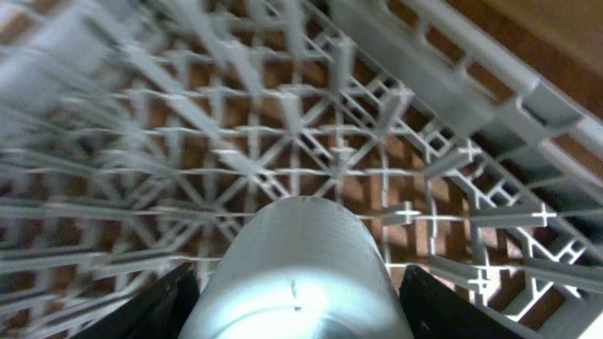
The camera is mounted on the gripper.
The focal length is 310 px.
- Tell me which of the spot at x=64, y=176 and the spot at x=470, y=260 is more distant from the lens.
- The spot at x=64, y=176 is the farther one.
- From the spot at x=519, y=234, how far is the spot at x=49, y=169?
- Approximately 434 millimeters.
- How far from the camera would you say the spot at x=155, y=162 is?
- 283 millimeters or so.
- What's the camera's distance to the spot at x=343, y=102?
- Depth: 288 millimeters.
